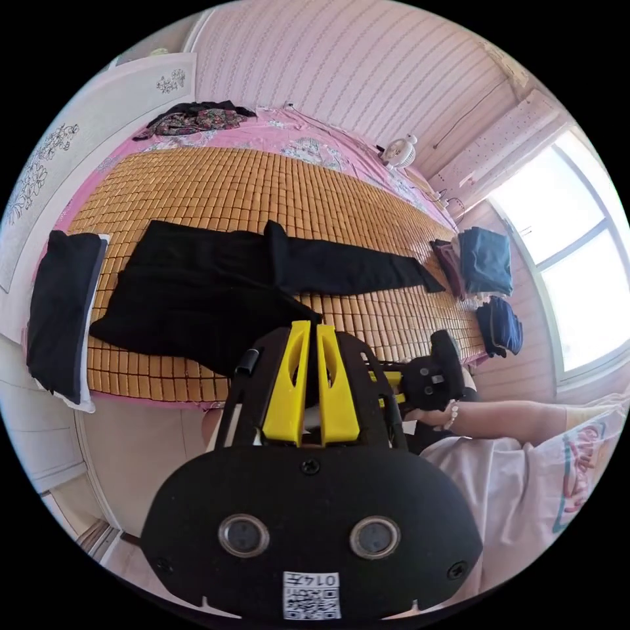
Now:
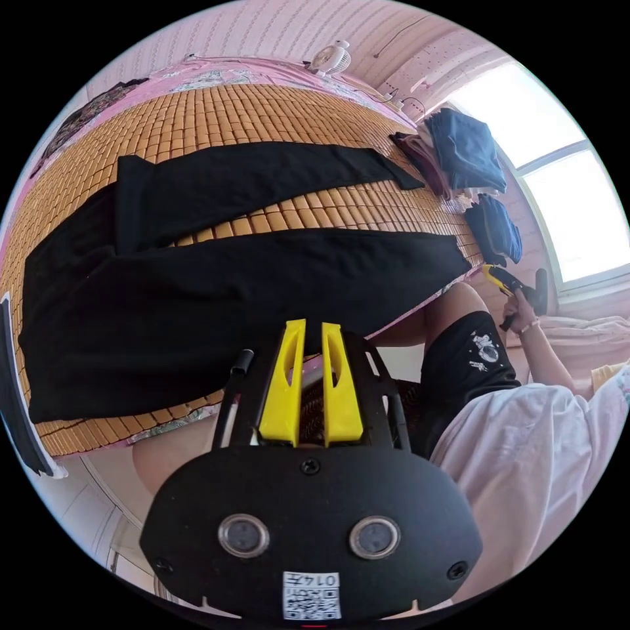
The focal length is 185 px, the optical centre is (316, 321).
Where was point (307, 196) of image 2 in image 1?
[371, 293]
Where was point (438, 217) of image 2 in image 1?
[451, 314]
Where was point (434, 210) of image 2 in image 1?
[449, 308]
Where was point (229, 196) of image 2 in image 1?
[332, 282]
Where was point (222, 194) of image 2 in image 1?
[328, 279]
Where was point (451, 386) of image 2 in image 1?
[435, 431]
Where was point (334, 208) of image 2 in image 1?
[383, 303]
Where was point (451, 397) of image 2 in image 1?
[433, 437]
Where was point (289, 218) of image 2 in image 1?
[360, 305]
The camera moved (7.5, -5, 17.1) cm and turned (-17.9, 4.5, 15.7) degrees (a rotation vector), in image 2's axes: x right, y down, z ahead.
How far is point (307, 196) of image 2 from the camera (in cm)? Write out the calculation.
Match in image 1: (371, 293)
Lens distortion: too large to triangulate
Depth by eye ≈ 23.8 cm
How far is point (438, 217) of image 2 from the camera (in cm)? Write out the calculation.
Match in image 1: (451, 314)
Lens distortion: too large to triangulate
Depth by eye ≈ 40.1 cm
